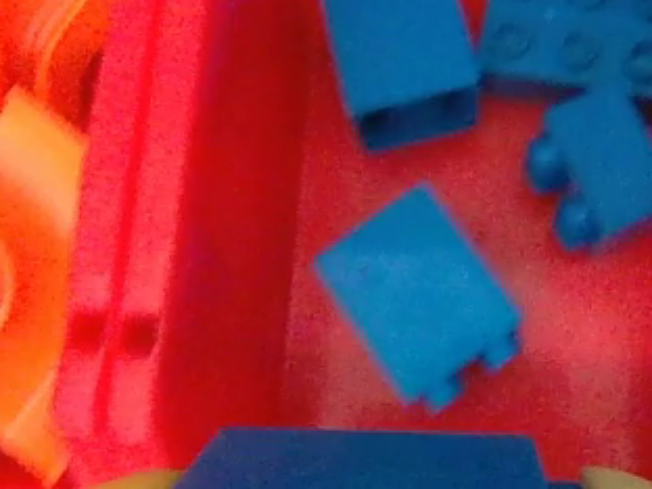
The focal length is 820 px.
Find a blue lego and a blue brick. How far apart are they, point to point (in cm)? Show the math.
Blue lego: at (402, 49), depth ≈ 19.0 cm
Blue brick: at (569, 28), depth ≈ 19.8 cm
Offset across the image ≈ 4.1 cm
Depth offset = 19.8 - 19.0 = 0.8 cm
Distance = √(offset across the image² + depth offset²) = √(4.1² + 0.8²) = 4.2 cm
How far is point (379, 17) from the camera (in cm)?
19.3
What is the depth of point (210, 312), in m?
0.159
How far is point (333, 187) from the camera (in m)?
0.218
